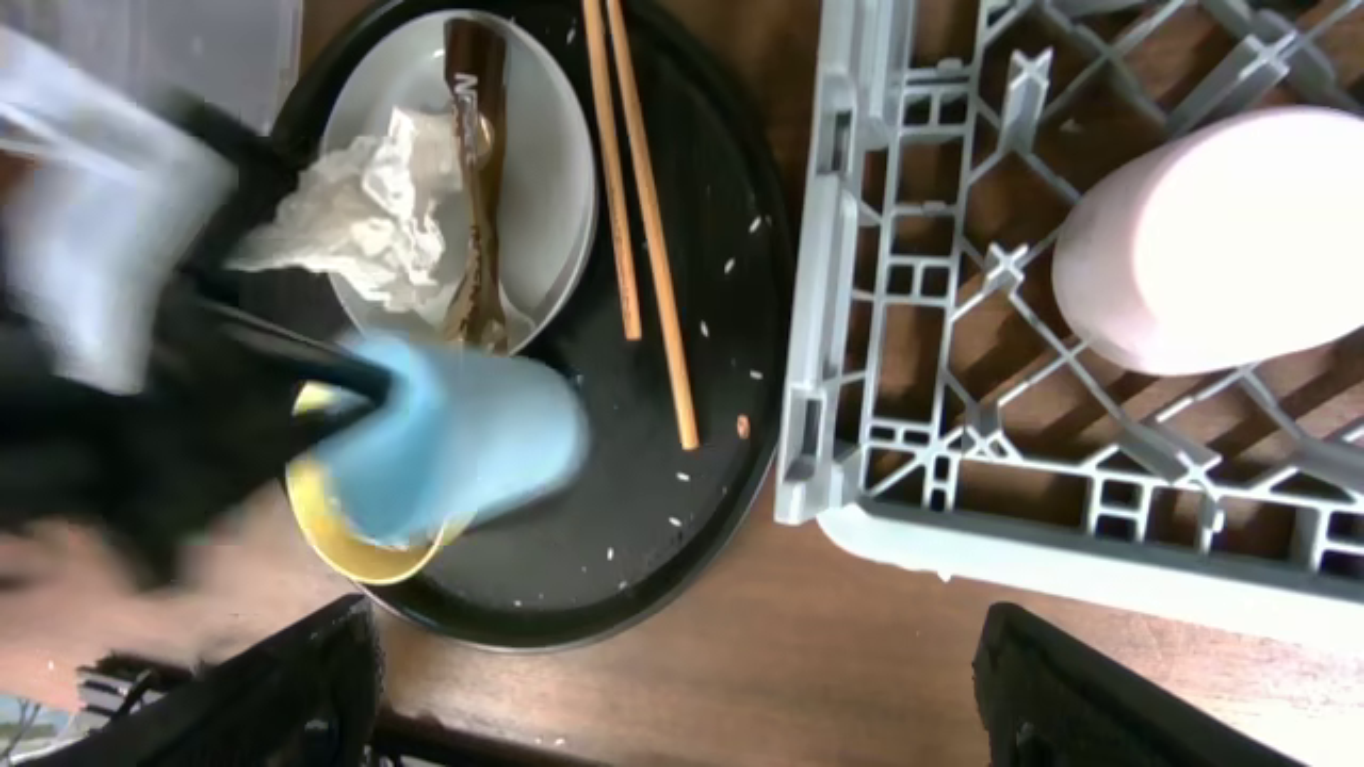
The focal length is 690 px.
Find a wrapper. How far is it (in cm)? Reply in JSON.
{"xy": [474, 173], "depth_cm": 34.4}
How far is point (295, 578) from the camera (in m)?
0.466
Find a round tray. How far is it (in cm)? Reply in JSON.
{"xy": [734, 278], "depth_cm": 32.4}
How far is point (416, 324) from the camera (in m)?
0.394
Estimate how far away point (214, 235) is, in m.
0.188
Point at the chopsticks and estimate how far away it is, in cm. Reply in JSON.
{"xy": [655, 254], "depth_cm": 32.6}
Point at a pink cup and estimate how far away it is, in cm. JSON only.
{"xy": [1226, 224], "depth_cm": 16.4}
